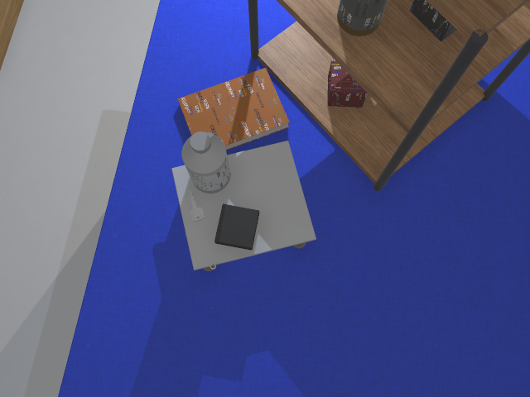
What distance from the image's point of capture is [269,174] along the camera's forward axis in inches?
37.15

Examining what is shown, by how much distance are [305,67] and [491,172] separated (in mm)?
414

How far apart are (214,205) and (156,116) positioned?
0.837ft

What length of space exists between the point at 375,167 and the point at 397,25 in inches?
11.27

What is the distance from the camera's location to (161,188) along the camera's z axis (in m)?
1.02

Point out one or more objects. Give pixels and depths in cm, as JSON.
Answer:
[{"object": "box", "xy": [344, 88], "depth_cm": 99.4}, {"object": "book", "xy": [236, 109], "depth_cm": 104.0}]

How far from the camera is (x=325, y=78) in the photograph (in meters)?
1.07

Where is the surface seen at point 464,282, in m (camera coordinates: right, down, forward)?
(0.361, 0.152, 0.973)

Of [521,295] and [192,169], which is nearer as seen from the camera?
[192,169]

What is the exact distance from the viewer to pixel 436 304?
37.90 inches

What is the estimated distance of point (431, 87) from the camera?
789mm

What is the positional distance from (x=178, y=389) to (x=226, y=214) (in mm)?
315

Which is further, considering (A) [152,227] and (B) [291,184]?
(A) [152,227]

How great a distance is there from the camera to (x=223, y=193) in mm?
934

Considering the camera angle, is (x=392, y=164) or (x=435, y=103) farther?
(x=392, y=164)

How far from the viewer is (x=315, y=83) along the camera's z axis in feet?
3.49

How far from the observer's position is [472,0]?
1.779 ft

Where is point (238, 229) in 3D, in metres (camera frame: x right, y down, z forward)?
(-0.045, 0.052, 0.896)
